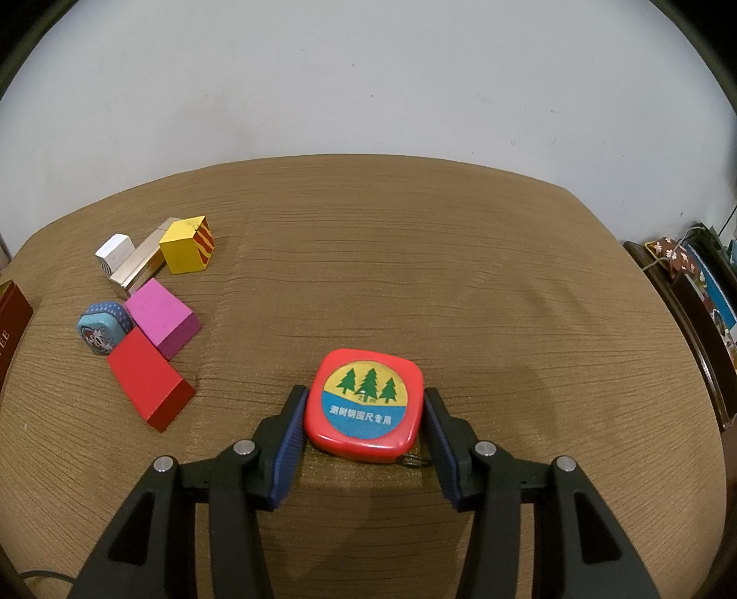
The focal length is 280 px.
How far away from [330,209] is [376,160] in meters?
0.142

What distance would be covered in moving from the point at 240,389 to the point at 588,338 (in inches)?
8.68

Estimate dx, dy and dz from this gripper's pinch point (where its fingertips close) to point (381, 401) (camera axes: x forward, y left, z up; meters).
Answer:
(-0.025, -0.005, 0.005)

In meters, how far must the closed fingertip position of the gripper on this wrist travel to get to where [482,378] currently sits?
0.060

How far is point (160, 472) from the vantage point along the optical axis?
5.7 centimetres

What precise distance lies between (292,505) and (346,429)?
4.3cm

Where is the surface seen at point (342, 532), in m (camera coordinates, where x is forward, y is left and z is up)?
(0.089, 0.009, -0.085)

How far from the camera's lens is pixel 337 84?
0.832 feet

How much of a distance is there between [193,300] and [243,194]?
151 millimetres

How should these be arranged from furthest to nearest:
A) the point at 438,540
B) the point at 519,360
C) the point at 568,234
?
the point at 568,234 → the point at 519,360 → the point at 438,540

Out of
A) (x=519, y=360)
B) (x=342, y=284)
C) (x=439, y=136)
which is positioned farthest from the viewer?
(x=439, y=136)

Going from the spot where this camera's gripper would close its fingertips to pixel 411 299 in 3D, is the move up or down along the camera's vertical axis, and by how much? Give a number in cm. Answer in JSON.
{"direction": "up", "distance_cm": 4.8}

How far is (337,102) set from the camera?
0.274 m

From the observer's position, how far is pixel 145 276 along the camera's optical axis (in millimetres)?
171

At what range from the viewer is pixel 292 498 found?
97mm

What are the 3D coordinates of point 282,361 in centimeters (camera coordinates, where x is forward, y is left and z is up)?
(13.9, 4.2, -2.2)

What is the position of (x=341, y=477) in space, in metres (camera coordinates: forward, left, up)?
(0.104, 0.010, -0.066)

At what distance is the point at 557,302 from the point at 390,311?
12.6 centimetres

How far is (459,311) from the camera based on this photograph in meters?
0.163

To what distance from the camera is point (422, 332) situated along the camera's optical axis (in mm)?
152

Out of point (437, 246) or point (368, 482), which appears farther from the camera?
point (437, 246)

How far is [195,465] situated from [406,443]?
74 mm

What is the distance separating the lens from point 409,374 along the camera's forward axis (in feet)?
0.365

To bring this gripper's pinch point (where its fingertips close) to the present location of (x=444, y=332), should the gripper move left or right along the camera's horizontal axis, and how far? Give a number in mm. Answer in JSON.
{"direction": "right", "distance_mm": 43}

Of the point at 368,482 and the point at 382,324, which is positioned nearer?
the point at 368,482

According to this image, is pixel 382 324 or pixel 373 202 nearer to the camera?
pixel 382 324

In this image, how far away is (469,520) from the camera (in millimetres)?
90
